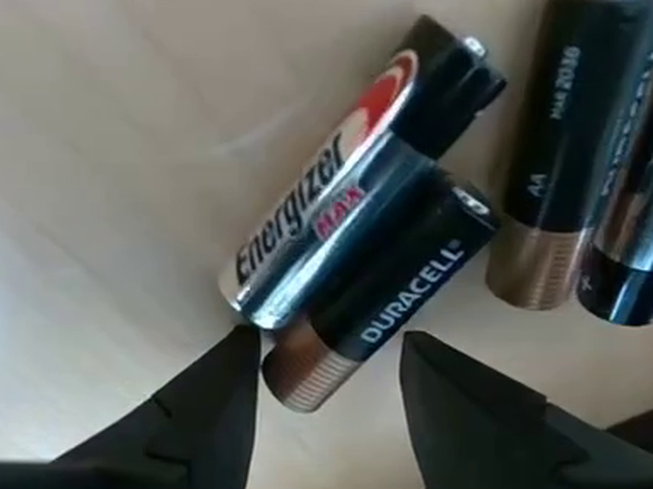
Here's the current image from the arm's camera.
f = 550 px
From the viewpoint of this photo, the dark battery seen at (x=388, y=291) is 9 centimeters away.
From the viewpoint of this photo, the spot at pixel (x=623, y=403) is 14 centimeters away.
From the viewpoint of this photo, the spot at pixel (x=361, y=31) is 8 centimeters away.
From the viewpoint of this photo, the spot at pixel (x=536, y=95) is 8 centimeters away.
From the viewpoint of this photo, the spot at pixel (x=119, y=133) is 8 centimeters away.
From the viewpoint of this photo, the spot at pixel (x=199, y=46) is 8 centimeters away.
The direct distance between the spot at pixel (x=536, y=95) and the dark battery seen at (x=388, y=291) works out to 4 centimeters.
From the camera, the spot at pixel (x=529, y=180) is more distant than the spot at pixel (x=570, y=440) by 2 centimeters.
